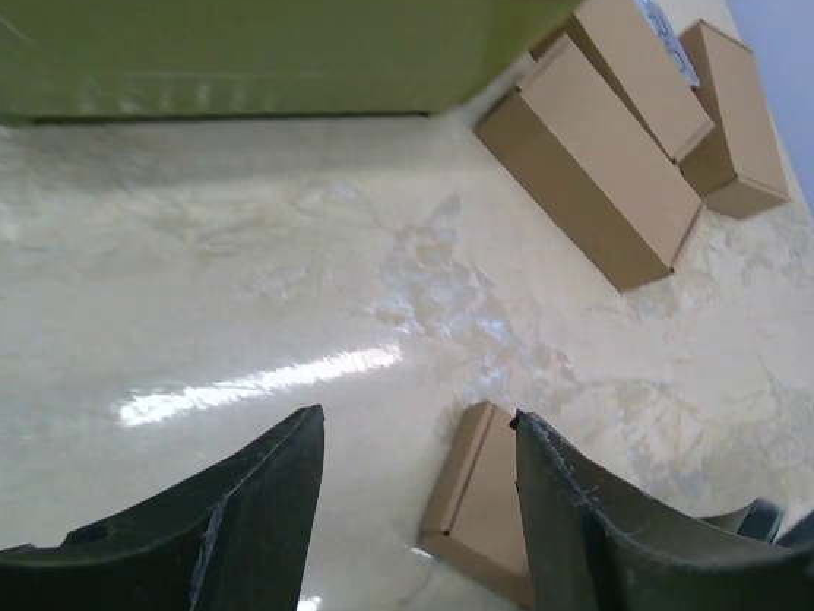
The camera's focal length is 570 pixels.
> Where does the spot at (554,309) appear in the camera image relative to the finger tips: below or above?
Above.
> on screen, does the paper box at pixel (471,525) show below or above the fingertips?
Below.
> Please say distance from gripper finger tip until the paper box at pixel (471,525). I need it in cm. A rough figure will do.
Approximately 18 cm.
